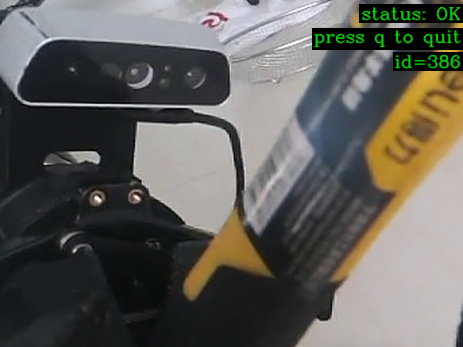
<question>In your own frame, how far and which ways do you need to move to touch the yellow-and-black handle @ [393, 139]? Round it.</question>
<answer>right: 2 cm / up: 4 cm / back: 0 cm</answer>
